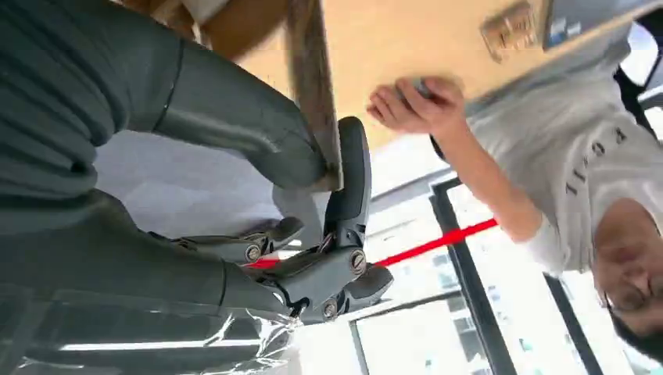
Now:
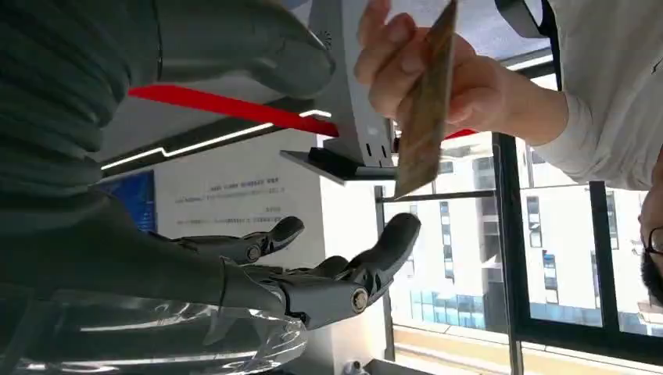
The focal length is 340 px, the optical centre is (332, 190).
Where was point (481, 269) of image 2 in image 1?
[468, 374]
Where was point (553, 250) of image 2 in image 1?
[529, 338]
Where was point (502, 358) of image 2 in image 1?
out of view
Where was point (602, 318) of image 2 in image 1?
out of view
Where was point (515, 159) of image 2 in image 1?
[467, 255]
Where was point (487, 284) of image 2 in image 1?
out of view
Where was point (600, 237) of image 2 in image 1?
[564, 316]
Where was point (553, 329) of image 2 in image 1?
out of view
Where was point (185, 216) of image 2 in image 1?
out of view
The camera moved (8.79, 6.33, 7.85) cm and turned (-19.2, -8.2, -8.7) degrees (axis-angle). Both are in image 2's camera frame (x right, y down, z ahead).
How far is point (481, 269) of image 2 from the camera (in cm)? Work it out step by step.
Match in image 1: (468, 374)
Lens distortion: small
Corrected for the turn = (468, 374) rotated by (19.2, 8.2, 8.7) degrees = (487, 272)
Parallax in x = 487 − 481 = 6 px, too small to triangulate
Estimated depth ≈ 338.5 cm
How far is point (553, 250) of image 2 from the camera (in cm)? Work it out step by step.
Match in image 1: (529, 338)
Lens distortion: small
Corrected for the turn = (529, 338) rotated by (19.2, 8.2, 8.7) degrees = (559, 254)
Parallax in x = 559 − 553 = 6 px, too small to triangulate
Estimated depth ≈ 290.4 cm
